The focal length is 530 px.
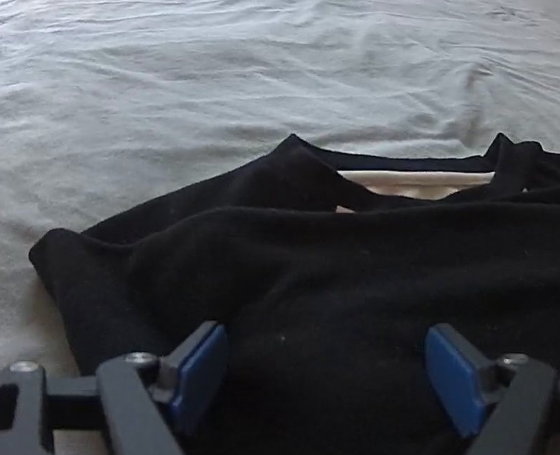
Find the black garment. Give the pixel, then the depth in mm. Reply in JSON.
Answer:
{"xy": [403, 271], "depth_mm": 204}

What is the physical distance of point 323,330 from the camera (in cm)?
16.3

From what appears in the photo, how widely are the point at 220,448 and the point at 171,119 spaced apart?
0.723ft

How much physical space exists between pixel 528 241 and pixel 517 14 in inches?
28.55

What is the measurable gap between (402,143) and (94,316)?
0.224 meters

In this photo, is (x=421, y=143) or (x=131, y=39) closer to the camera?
(x=421, y=143)

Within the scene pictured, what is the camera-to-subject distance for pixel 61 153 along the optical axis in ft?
0.871

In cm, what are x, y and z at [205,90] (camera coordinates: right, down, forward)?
(-5.2, -9.3, 35.5)

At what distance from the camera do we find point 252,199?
0.784 feet

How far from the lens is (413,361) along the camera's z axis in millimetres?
156

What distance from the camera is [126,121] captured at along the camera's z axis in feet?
0.995

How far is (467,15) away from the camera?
0.696 metres

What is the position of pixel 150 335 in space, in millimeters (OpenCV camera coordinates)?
(-41, 35, 164)

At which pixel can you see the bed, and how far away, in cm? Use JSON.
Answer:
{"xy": [191, 80], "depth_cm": 36.7}

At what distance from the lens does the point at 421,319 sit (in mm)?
182

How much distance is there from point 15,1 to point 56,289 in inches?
19.92

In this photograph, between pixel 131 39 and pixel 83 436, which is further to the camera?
pixel 131 39

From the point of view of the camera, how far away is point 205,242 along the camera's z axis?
0.190 metres

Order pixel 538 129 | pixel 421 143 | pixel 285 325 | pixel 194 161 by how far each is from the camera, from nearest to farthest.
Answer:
pixel 285 325 < pixel 194 161 < pixel 421 143 < pixel 538 129
